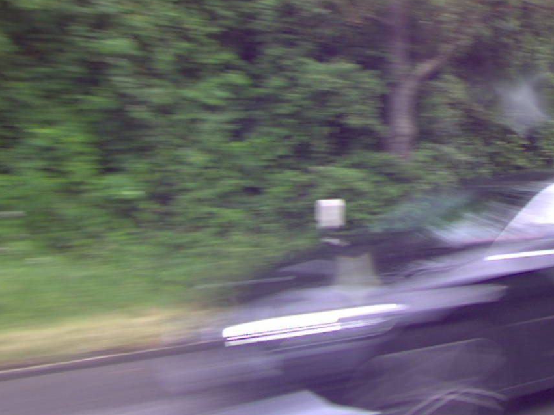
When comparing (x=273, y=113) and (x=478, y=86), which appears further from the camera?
(x=478, y=86)

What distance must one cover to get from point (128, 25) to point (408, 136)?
4.51 meters

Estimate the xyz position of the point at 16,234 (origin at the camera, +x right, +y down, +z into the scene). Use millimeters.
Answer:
(-3101, 284, 8368)

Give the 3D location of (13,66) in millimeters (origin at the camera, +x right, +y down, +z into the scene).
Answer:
(-3566, -1892, 9262)

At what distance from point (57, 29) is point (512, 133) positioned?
859 centimetres

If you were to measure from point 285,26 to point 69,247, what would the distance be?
15.3 feet

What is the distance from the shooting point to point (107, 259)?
851cm

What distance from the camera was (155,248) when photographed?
8.69 meters

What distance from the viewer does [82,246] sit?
8536mm

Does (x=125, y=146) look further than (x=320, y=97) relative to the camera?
No

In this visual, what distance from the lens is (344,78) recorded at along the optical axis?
31.6ft

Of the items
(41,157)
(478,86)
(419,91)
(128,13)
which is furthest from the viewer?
(478,86)

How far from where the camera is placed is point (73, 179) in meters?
8.97

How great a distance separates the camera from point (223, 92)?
9600 millimetres

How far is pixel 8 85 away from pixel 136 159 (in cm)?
181

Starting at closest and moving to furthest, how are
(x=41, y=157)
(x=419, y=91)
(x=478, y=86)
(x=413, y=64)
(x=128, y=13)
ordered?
(x=41, y=157) < (x=128, y=13) < (x=413, y=64) < (x=419, y=91) < (x=478, y=86)

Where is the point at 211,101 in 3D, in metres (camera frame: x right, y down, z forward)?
(-0.97, -1.54, 9.75)

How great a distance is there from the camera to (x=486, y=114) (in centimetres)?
1236

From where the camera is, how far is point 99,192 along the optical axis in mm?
8647

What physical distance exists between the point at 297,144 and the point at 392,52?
205 centimetres

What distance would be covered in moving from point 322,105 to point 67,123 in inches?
141

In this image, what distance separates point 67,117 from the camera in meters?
9.28

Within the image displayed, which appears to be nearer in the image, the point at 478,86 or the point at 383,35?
the point at 383,35
